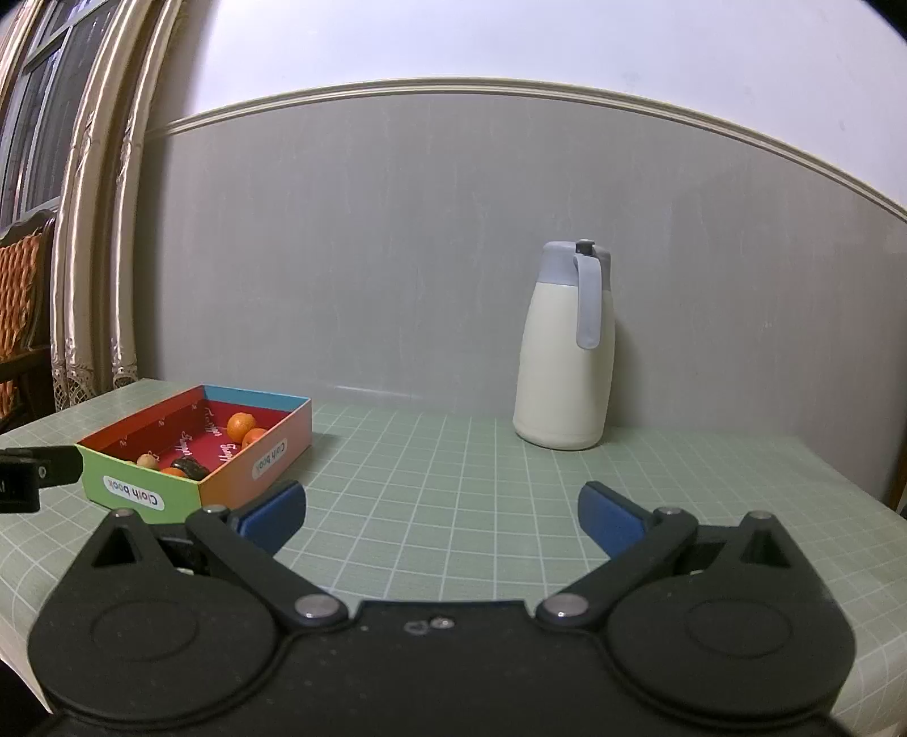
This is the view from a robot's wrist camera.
Packing a shelf left to right in the order shown in the photo, does the cream thermos jug go in before or after the orange at x=241, y=423? -> after
If the orange at x=241, y=423 is struck on the side facing away from the cream thermos jug, which way does it get knocked from the camera's view, left or right? -> right
